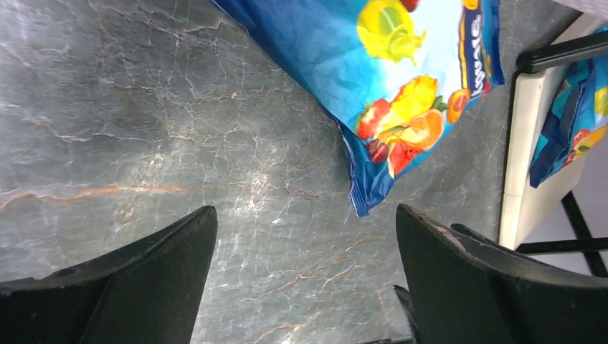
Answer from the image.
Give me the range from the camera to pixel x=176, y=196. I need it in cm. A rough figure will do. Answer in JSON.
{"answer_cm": 19}
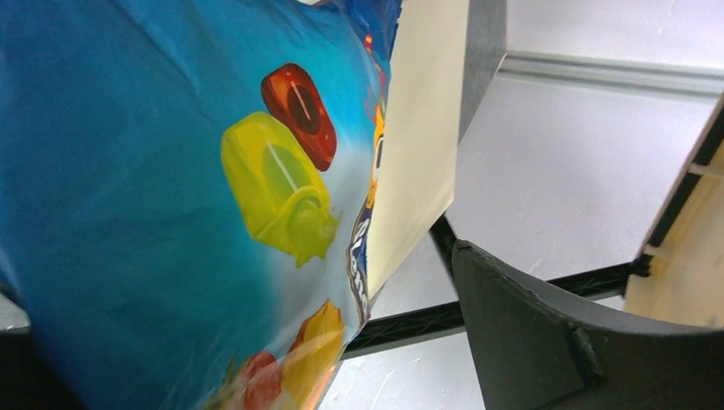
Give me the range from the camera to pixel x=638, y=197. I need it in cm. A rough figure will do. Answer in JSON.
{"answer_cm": 42}
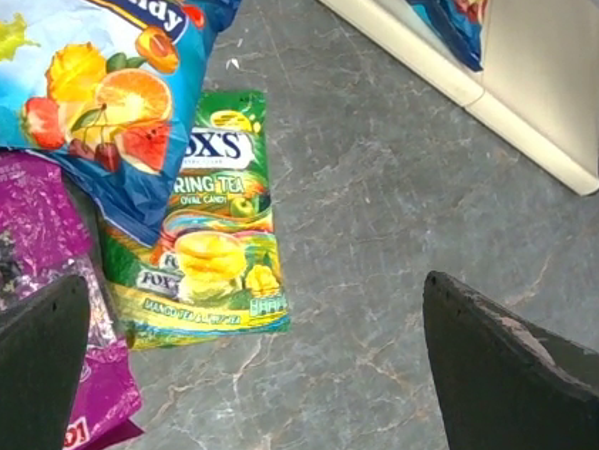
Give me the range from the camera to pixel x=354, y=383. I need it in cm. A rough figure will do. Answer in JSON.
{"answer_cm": 48}
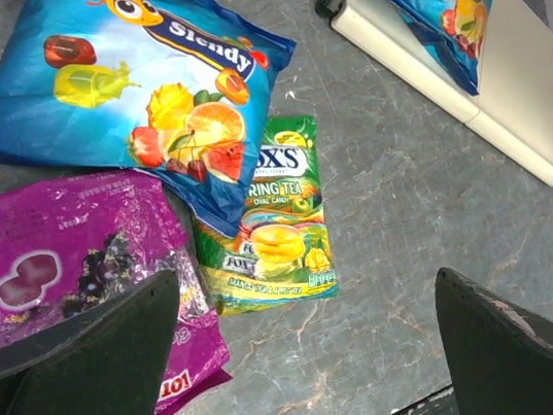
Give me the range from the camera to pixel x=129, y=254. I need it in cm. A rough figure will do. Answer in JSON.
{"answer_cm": 28}
